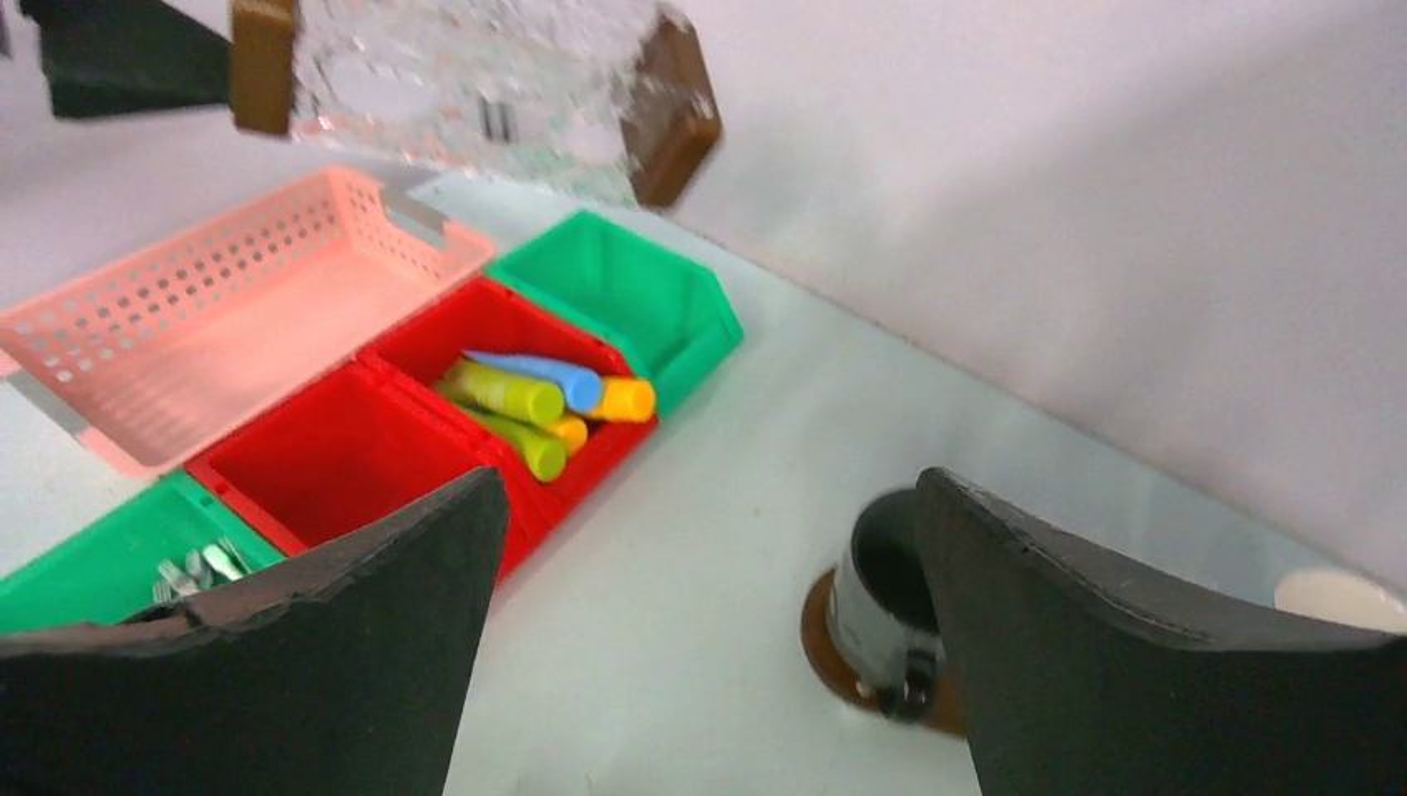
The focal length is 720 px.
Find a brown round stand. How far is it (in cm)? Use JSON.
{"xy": [833, 670], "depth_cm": 42.1}
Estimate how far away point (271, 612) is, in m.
0.08
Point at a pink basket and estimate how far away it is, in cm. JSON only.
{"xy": [173, 340], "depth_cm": 58.1}
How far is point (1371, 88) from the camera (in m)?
0.40
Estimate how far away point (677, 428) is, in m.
0.57
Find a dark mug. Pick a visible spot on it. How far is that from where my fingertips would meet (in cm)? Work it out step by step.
Where the fingertips would meet: at (706, 483), depth ≈ 14.9 cm
Dark mug: at (881, 622), depth ≈ 36.2 cm
Ahead = object depth - fingertip depth = 36.2 - 14.9 = 21.3 cm
Right of the fingertips ≈ 8.8 cm
Down from the fingertips ≈ 9.6 cm
Distance = √(ahead² + right² + down²) = √(21.3² + 8.8² + 9.6²) = 25.0 cm
